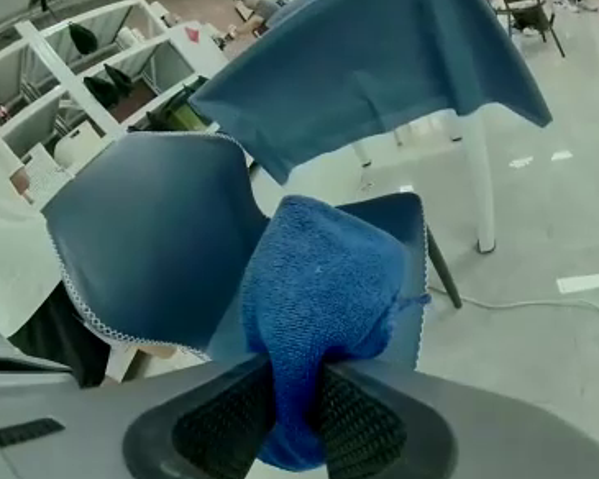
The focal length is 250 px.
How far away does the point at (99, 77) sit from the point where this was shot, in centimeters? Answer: 113.4
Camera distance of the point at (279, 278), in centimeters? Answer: 11.1
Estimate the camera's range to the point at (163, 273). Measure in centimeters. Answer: 43.1
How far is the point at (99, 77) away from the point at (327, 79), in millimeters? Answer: 1676
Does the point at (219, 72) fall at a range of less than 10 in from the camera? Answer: no
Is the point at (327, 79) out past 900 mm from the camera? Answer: no
